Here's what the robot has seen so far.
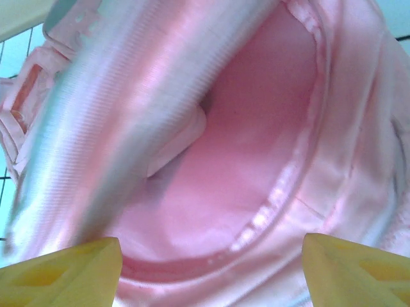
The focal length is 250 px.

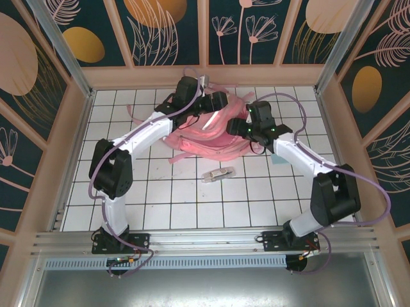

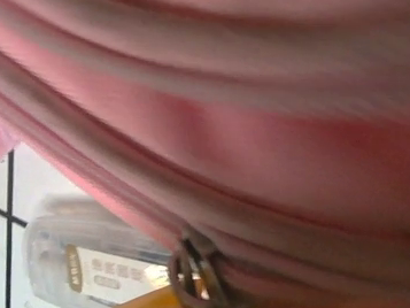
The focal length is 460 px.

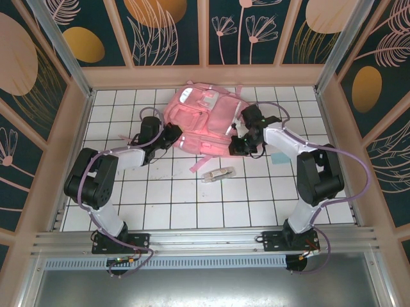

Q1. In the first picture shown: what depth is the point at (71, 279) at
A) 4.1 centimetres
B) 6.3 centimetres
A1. B) 6.3 centimetres

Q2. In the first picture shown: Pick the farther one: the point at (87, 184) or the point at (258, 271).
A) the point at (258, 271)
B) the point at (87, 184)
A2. A) the point at (258, 271)

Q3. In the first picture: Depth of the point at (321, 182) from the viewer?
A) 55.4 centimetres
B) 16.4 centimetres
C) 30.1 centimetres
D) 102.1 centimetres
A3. B) 16.4 centimetres

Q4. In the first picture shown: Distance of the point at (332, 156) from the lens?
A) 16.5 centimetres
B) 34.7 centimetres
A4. A) 16.5 centimetres

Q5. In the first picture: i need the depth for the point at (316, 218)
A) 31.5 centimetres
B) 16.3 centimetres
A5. B) 16.3 centimetres

